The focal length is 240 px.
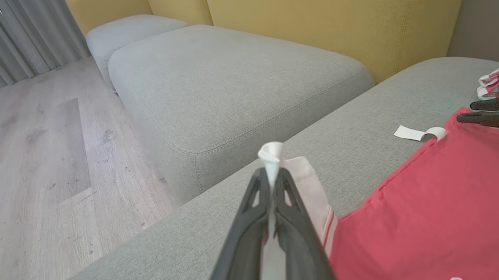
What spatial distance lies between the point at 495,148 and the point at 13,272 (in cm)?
117.3

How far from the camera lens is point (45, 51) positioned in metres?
2.718

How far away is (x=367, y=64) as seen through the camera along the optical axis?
67.2 centimetres

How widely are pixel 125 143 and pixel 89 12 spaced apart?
1.595m

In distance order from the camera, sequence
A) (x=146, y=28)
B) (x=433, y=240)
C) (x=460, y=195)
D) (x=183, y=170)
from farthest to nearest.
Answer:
(x=146, y=28)
(x=183, y=170)
(x=460, y=195)
(x=433, y=240)

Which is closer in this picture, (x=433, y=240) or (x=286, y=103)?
(x=433, y=240)

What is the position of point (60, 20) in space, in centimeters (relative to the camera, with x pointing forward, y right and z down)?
(268.9, -197.7, -124.8)

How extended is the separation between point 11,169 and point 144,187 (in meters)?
0.823

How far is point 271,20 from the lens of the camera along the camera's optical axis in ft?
3.139

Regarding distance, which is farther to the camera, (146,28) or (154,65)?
(146,28)

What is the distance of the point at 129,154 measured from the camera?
1.115m

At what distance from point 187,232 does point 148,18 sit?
6.493 feet

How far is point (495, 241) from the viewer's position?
0.556 ft

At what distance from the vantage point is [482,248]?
0.168 metres

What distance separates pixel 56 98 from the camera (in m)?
1.952

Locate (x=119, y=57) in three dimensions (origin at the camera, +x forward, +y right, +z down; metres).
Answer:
(1.095, -0.556, -0.351)

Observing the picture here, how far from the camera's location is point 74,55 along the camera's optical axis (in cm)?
285.7
